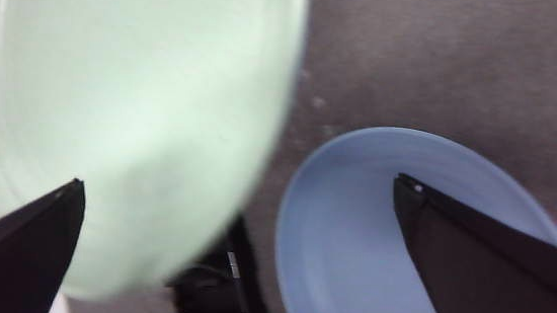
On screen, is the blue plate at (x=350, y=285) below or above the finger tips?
below
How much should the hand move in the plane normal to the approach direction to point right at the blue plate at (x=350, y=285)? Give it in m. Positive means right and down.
0.079, 0.171
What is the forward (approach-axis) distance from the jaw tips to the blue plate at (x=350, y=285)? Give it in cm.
15.0
